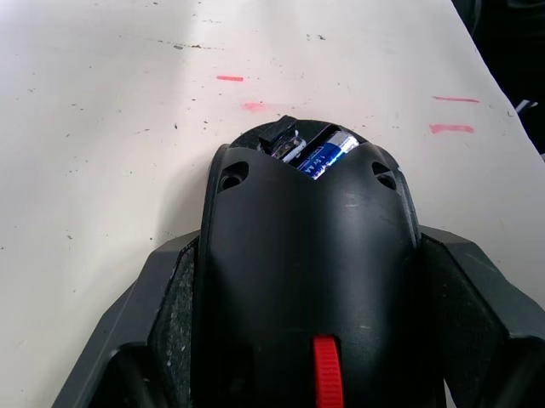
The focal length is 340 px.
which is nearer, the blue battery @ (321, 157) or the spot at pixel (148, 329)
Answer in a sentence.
For the blue battery @ (321, 157) versus the spot at pixel (148, 329), closer to the camera is the spot at pixel (148, 329).

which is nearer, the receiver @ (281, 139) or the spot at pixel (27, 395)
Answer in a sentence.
For the receiver @ (281, 139) versus the spot at pixel (27, 395), closer to the camera is the spot at pixel (27, 395).

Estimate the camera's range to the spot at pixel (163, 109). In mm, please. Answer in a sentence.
Relative to the camera, the spot at pixel (163, 109) sits at a depth of 133 mm.

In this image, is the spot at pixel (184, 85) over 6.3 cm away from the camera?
Yes

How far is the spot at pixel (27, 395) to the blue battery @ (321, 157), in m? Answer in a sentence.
The distance of the spot at pixel (27, 395) from the blue battery @ (321, 157) is about 0.095 m.

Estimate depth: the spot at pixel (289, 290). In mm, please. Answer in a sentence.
The z-distance from the camera to the spot at pixel (289, 290) is 77 mm.

